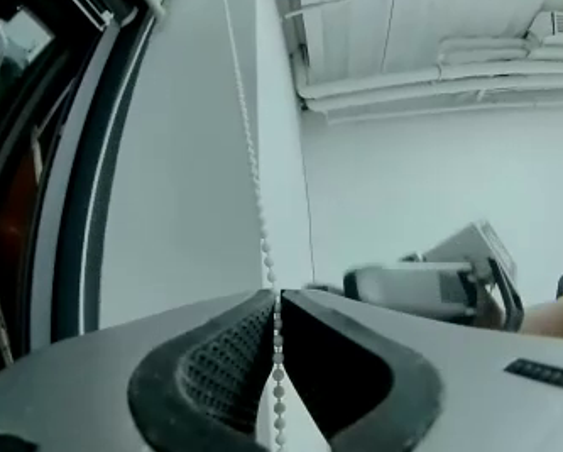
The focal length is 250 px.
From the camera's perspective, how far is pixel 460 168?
1721mm

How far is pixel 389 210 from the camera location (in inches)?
69.38

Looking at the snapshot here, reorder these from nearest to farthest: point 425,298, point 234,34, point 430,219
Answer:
point 425,298 < point 234,34 < point 430,219

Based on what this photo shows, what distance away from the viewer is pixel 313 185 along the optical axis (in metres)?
1.868

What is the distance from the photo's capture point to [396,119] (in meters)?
1.860

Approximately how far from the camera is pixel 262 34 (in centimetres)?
39.6

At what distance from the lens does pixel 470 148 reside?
172.7cm

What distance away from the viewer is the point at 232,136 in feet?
1.037

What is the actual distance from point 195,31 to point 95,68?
0.197 metres

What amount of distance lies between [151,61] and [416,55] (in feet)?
6.641

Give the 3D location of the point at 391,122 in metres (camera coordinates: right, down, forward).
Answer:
(0.901, -0.803, 1.861)

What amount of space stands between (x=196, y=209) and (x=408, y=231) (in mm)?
1728

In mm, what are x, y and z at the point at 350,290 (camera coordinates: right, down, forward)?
(34, 32, 127)

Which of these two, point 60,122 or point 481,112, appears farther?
point 481,112

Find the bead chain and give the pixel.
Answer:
(254, 176)

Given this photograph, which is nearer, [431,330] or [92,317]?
[431,330]

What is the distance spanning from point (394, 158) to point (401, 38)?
0.899 metres

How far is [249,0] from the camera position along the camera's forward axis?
36.1cm
